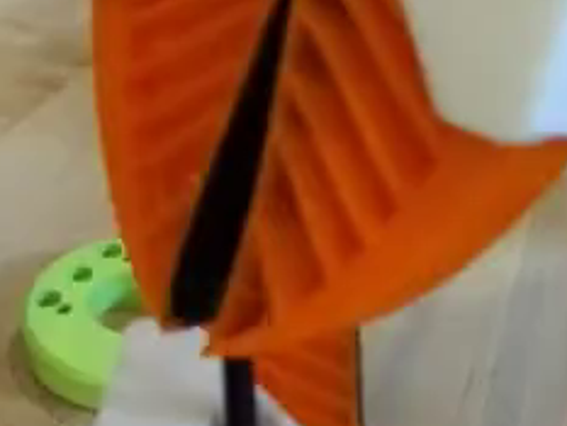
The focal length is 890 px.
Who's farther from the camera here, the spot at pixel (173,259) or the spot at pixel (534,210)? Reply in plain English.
The spot at pixel (534,210) sits farther back.

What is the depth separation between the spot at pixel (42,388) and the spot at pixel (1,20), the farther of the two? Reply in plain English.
24.4 centimetres farther.

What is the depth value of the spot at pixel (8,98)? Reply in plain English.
It's 52.6 centimetres away.

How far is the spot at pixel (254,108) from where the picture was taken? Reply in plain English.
That's 14.9 centimetres.

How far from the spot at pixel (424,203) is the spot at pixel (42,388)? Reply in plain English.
Roughly 26.8 centimetres.

